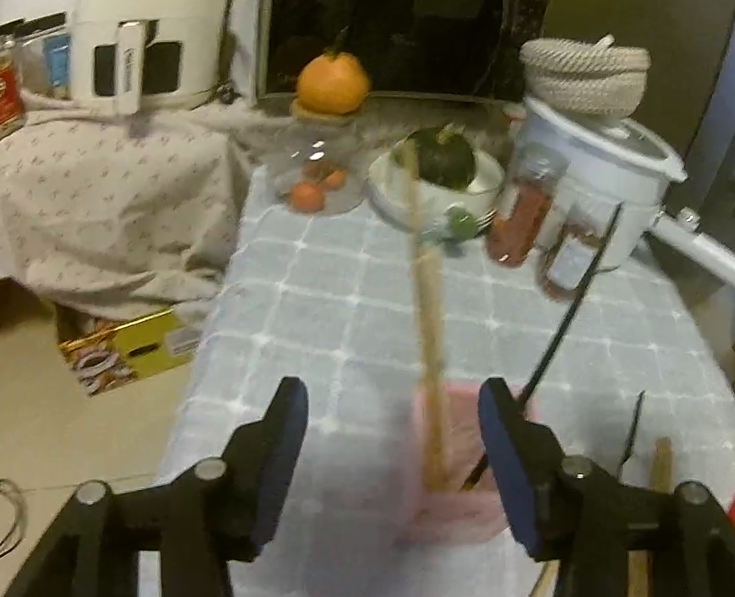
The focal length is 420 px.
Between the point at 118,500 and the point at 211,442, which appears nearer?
the point at 118,500

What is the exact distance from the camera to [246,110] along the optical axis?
1.732 ft

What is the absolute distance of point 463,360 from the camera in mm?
374

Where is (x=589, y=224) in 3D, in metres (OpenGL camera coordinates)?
(0.229, 0.076, -0.385)

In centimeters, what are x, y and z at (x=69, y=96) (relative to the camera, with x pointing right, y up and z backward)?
(-44.4, 28.9, -44.4)

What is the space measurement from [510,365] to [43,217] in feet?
2.00

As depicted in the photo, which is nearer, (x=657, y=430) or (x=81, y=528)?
(x=81, y=528)

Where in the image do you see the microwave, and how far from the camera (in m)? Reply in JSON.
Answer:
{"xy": [404, 11], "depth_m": 0.459}

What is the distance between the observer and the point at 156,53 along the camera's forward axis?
0.42 m

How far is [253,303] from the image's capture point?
1.268ft

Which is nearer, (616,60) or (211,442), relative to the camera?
(211,442)

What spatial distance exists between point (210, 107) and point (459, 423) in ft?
1.73

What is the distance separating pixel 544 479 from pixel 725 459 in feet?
1.41

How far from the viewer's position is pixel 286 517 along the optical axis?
0.824 ft

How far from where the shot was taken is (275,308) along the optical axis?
0.39 m

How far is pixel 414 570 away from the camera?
23.3 centimetres

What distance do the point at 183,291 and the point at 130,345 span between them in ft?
0.42

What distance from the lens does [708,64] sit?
0.42m
